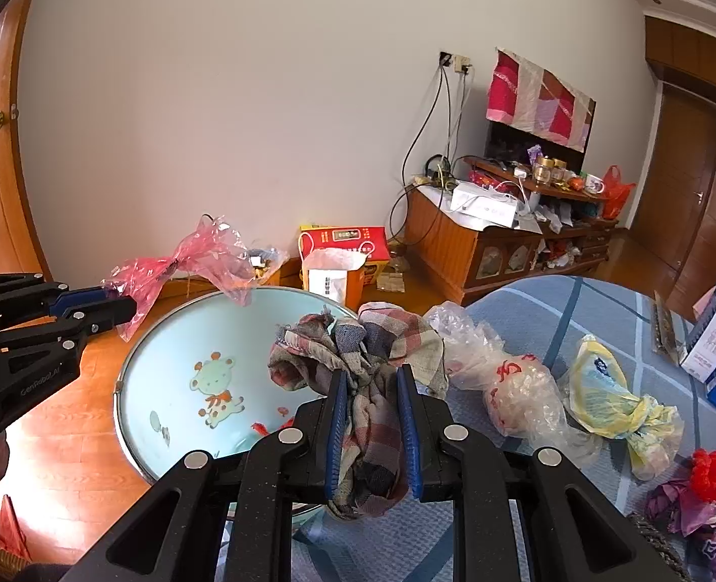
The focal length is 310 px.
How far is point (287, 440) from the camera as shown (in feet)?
0.238

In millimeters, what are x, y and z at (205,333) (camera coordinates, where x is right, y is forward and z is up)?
(-155, 289, -42)

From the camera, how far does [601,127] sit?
167.8 cm

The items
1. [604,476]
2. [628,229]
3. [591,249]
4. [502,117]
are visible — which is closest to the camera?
[604,476]

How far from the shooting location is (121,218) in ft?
3.169

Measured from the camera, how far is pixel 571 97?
117.5 centimetres

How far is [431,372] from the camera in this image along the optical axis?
12.4cm

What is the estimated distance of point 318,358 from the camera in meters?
0.124

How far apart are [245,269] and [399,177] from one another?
4.238 feet

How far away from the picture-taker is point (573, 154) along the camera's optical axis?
1430 millimetres

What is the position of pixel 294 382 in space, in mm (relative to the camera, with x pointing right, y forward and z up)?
(-28, 131, -40)

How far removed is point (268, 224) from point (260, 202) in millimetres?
106

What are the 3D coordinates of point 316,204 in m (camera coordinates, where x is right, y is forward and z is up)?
(-0.180, 1.295, 0.371)

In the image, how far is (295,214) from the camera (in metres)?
1.286

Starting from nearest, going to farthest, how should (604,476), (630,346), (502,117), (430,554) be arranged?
1. (430,554)
2. (604,476)
3. (630,346)
4. (502,117)

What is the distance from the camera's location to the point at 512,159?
52.45 inches

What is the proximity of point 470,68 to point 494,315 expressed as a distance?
4.703 feet

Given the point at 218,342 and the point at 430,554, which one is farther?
the point at 218,342

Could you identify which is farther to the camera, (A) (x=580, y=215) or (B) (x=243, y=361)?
(A) (x=580, y=215)

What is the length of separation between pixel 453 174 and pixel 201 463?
1.599 meters

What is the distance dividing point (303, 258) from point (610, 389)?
3.237 feet

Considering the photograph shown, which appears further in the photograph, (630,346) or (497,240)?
(497,240)

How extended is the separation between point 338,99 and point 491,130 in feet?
2.280
